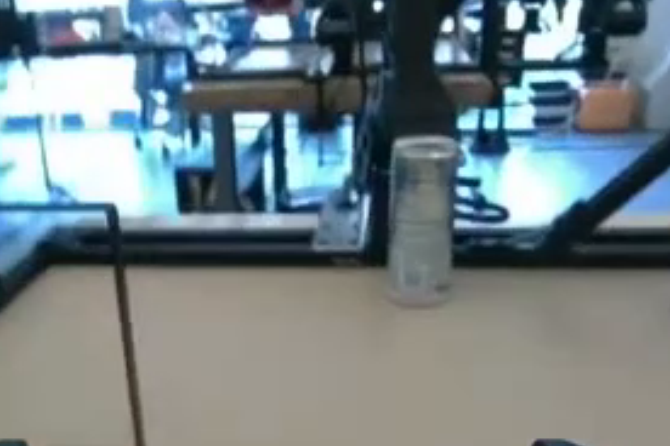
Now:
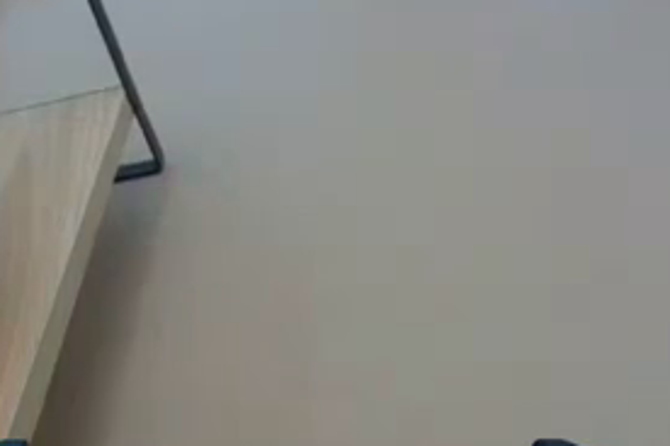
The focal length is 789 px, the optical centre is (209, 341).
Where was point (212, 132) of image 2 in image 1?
out of view
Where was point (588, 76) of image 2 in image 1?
out of view
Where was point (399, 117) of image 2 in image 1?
out of view
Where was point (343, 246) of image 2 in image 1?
out of view
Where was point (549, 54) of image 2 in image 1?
out of view
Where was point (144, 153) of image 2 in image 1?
out of view
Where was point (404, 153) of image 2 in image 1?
out of view
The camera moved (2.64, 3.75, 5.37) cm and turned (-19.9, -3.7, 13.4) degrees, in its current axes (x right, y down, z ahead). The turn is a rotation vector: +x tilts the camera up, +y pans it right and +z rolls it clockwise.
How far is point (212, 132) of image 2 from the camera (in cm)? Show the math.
In image 1: out of view, so can't triangulate
Estimated depth ≈ 40.9 cm
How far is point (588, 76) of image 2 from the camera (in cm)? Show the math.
In image 1: out of view, so can't triangulate
Estimated depth ≈ 34.7 cm
